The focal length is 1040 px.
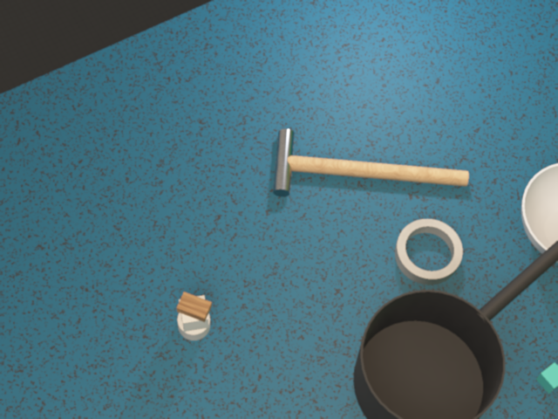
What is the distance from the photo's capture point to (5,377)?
1.50 metres

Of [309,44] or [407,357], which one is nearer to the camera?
[407,357]

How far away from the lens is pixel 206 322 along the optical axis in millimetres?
1499

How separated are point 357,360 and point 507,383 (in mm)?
241

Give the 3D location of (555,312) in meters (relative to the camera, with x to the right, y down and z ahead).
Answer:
(0.423, 0.158, 1.586)

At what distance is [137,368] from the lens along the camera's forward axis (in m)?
1.51

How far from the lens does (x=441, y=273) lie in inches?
62.18

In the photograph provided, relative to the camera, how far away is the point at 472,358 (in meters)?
1.54

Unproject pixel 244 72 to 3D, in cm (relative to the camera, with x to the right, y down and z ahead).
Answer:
(-5.8, -23.2, 175.3)

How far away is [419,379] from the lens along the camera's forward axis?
5.002ft

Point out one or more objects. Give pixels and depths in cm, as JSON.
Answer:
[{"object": "hammer", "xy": [352, 168], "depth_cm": 165.3}, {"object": "block", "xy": [193, 306], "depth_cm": 147.8}]

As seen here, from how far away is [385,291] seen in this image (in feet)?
5.21

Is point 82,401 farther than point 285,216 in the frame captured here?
No

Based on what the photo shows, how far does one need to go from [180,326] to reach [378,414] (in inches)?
12.38

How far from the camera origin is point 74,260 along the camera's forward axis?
5.204 feet

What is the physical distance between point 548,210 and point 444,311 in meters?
0.28

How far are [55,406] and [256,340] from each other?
30.6cm

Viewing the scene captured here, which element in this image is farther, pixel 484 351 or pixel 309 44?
pixel 309 44
